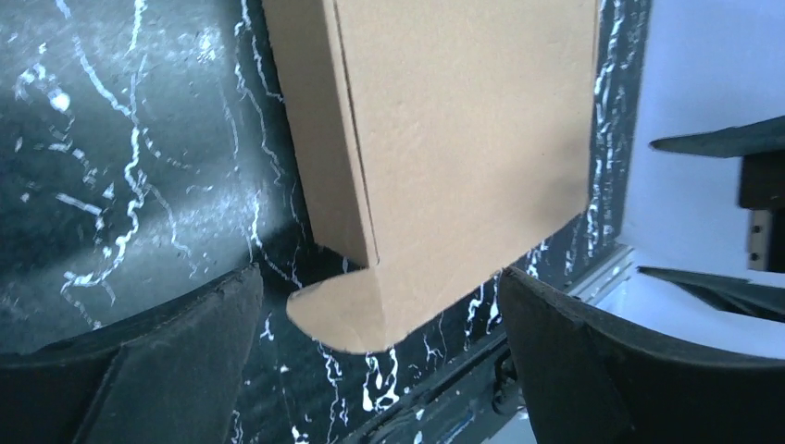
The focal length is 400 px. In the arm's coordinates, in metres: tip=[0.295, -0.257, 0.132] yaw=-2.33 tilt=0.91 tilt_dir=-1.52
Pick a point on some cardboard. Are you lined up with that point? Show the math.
Cardboard: at (437, 87)
Where the gripper would land, going straight down: (248, 217)
Offset right in the picture ≈ 0.088 m
Offset up in the picture ≈ 0.073 m
Picture right, in the arm's axes = (cos(yaw), sin(yaw)) = (cos(-2.33), sin(-2.33)) = (-0.688, -0.725)
Picture up, in the arm's axes = (-sin(yaw), cos(yaw)) = (0.725, -0.688)
Move = offset right · picture right + offset up · picture up = 0.088 · (-0.688, -0.725) + 0.073 · (0.725, -0.688) = (-0.008, -0.114) m
New position = tip + move = (0.295, -0.257) + (-0.008, -0.114) = (0.287, -0.371) m
Length of the move = √((-0.008)² + (-0.114)²) = 0.114 m
Lined up (within 0.02 m)? 0.114 ≥ 0.02, so no
